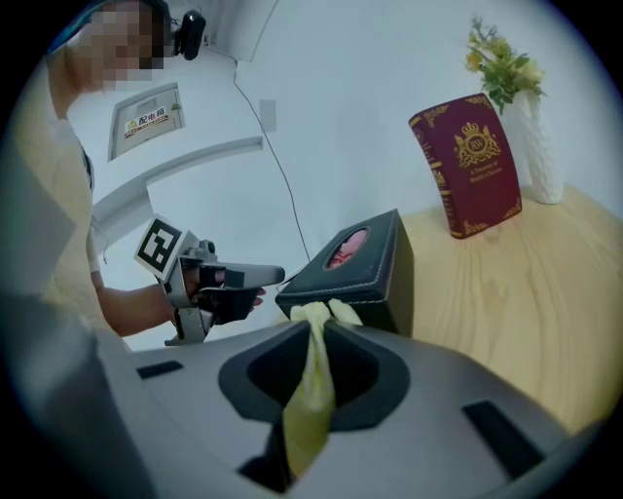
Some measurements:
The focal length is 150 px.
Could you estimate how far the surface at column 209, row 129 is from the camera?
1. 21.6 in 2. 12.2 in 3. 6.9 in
1
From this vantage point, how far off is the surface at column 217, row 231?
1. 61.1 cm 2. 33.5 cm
1
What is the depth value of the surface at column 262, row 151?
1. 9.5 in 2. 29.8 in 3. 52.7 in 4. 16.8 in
2
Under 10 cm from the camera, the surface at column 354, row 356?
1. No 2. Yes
2
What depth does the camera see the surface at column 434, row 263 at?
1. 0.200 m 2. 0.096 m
1
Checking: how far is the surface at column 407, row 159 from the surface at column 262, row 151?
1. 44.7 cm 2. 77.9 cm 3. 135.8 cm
2
